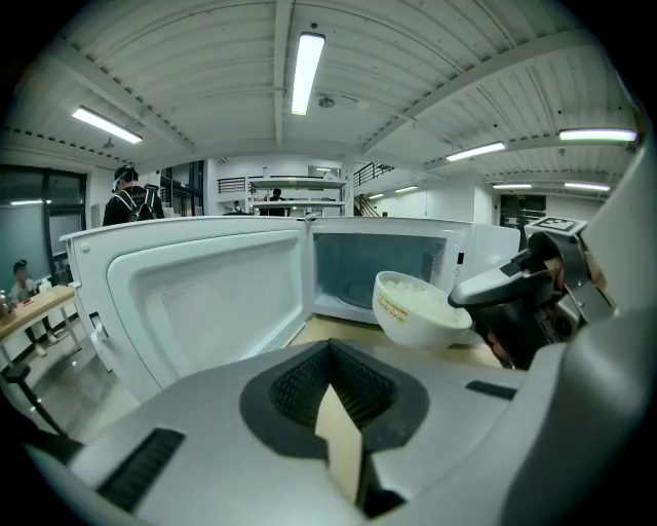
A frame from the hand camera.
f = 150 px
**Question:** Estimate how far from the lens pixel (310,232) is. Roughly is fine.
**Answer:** 35 centimeters

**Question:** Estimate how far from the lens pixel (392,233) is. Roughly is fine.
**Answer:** 29 centimeters

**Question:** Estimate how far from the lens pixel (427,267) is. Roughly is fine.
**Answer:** 39 centimeters

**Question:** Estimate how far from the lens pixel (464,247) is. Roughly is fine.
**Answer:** 24 centimeters

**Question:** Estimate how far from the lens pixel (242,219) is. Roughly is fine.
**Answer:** 18 centimeters

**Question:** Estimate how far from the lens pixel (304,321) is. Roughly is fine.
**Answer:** 37 centimeters

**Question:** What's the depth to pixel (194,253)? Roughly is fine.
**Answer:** 13 centimeters

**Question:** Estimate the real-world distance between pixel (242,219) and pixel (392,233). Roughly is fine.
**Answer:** 26 centimeters

